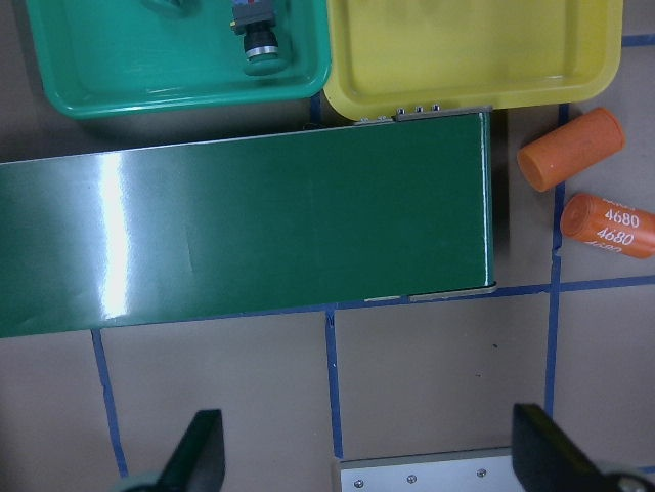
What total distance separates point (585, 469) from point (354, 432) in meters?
0.46

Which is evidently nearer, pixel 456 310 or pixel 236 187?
pixel 236 187

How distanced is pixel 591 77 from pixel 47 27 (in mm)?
480

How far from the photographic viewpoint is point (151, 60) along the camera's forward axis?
0.43 m

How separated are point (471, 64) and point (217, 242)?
11.16 inches

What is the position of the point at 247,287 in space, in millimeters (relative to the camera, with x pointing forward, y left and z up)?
(417, 72, -36)

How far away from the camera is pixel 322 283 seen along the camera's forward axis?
0.42 m

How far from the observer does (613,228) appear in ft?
1.48

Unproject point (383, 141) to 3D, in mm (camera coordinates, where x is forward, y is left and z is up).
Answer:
(391, -44, 85)

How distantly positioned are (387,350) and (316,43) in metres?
0.31

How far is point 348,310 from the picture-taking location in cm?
50.0

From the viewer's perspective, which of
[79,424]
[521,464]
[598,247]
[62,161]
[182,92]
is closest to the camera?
[521,464]

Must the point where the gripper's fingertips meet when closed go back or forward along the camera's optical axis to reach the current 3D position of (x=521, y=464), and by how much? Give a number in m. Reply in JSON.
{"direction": "back", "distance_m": 0.021}

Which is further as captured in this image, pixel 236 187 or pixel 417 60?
pixel 417 60

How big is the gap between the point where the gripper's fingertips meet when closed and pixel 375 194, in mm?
263

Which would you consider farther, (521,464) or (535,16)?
(535,16)

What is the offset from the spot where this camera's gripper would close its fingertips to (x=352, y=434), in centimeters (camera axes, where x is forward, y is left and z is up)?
(37.7, -1.4, -15.4)

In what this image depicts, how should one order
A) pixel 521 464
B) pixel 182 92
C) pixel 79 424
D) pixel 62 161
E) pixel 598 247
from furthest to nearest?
pixel 79 424
pixel 598 247
pixel 182 92
pixel 62 161
pixel 521 464

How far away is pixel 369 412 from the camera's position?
53.1 cm

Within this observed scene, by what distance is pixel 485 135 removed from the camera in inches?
15.45

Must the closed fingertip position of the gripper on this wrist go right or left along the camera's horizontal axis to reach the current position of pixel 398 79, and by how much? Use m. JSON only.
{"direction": "right", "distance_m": 0.052}

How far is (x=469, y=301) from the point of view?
50.2 centimetres

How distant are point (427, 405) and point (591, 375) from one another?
0.607 feet

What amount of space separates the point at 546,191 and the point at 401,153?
0.588 ft

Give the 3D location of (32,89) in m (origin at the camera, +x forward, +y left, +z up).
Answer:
(0.437, 0.275, 0.144)

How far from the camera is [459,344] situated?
514mm

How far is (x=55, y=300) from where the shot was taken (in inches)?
16.32
